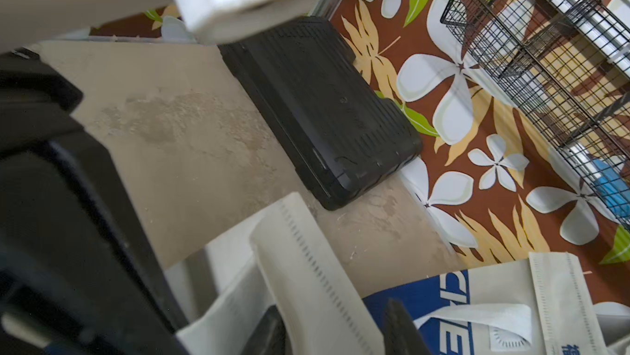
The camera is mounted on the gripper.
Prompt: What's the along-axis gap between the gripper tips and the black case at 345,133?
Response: 399 millimeters.

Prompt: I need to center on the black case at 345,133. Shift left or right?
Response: Right.

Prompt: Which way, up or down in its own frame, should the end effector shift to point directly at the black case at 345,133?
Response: Down.

